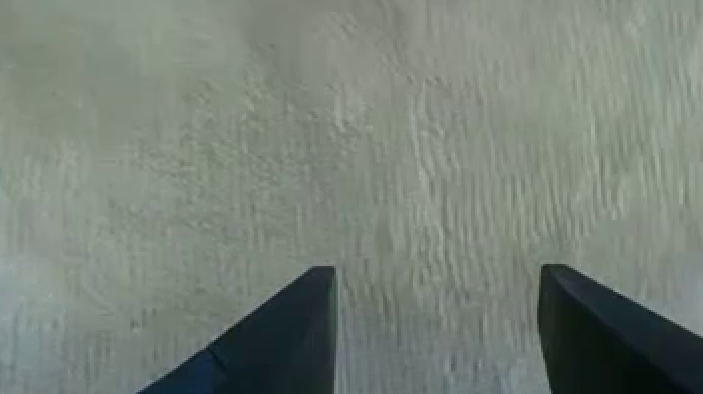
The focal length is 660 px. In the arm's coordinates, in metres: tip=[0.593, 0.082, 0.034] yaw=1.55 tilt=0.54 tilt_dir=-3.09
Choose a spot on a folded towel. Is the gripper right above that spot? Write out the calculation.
Folded towel: pixel (431, 163)
Spot straight below the gripper: (437, 295)
Error right in the image ≈ -0.001 m
Error up in the image ≈ 0.028 m
Image right, in the arm's axes = (cos(yaw), sin(yaw)) = (cos(1.55), sin(1.55)) = (0.021, 1.000)
Image up, in the arm's axes = (-sin(yaw), cos(yaw)) = (-1.000, 0.021)
Move = error right · image right + error up · image up = -0.001 · (0.021, 1.000) + 0.028 · (-1.000, 0.021) = (-0.028, 0.000) m
Target = tip + move = (0.593, 0.082) + (-0.028, 0.000) = (0.565, 0.082) m
Length of the move = √((-0.028)² + 0.000²) = 0.028 m
Lined up (within 0.02 m)? 0.028 ≥ 0.02, so no
